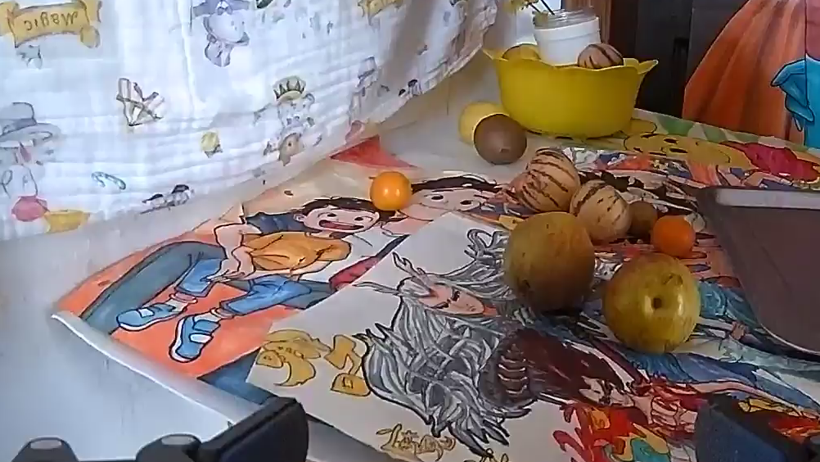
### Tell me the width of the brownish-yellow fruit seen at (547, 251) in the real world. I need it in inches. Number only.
2.0

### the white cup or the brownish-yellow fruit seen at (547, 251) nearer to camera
brownish-yellow fruit

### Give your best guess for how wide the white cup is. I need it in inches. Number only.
3.1

